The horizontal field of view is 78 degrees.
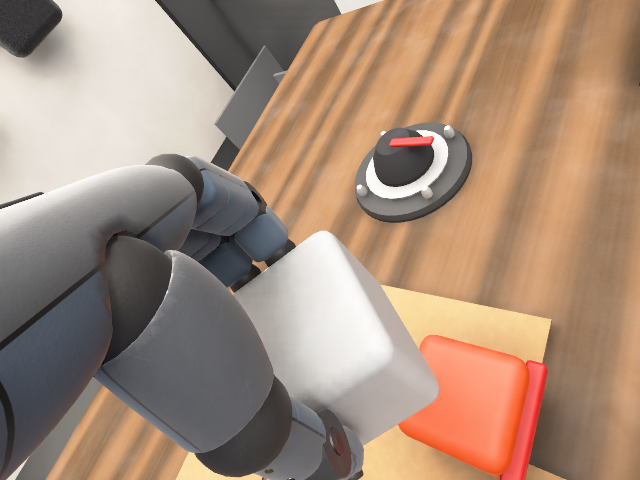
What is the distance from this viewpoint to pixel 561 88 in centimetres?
32.1

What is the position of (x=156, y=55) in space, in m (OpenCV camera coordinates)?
(-0.631, -0.712, 1.516)

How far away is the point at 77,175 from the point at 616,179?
1.513 meters

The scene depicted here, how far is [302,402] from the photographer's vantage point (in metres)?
0.111

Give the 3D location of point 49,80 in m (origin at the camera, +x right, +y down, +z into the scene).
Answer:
(-0.871, -0.513, 1.264)

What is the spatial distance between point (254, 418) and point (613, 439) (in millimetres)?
207

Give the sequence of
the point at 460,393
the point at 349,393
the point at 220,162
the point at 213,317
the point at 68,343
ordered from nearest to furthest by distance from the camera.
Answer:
the point at 68,343, the point at 213,317, the point at 349,393, the point at 460,393, the point at 220,162

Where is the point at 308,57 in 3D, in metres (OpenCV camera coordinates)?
(-0.017, -0.275, 0.592)

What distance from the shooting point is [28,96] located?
1.227m

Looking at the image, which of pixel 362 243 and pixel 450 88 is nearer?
pixel 362 243

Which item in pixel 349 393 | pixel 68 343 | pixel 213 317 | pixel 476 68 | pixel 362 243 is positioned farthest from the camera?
pixel 476 68

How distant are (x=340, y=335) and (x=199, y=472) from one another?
26.5 cm

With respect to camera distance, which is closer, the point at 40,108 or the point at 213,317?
the point at 213,317

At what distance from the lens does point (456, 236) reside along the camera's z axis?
0.301 meters

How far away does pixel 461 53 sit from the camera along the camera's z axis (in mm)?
410

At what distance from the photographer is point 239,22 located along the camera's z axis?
178.7 cm

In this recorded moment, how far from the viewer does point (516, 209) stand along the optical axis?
0.940 feet

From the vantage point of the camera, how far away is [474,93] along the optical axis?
14.56 inches

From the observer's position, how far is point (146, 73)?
1494 mm

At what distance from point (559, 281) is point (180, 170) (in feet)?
0.780

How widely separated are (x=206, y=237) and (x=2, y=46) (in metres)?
1.384

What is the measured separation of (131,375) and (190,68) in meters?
1.797

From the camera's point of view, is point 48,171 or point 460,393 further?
point 48,171
